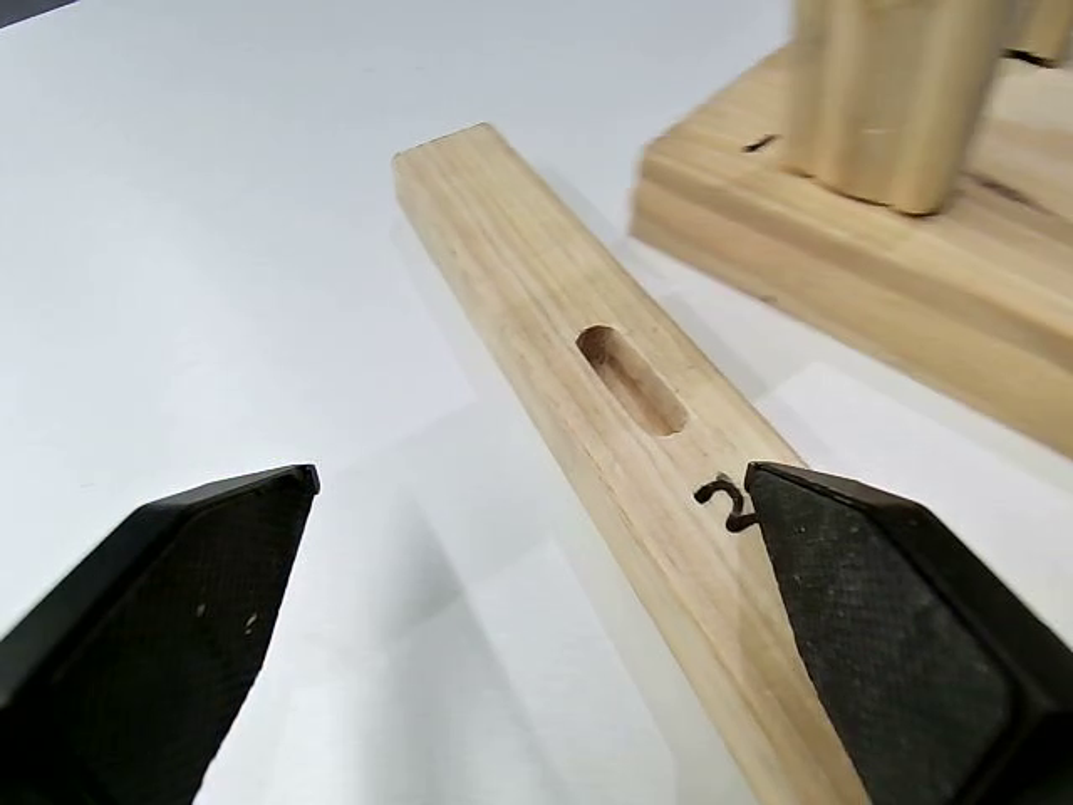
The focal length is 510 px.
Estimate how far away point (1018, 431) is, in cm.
14.1
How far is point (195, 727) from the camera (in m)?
0.066
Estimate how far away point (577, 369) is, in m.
0.130
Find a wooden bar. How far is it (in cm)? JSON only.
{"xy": [579, 334], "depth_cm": 13.6}
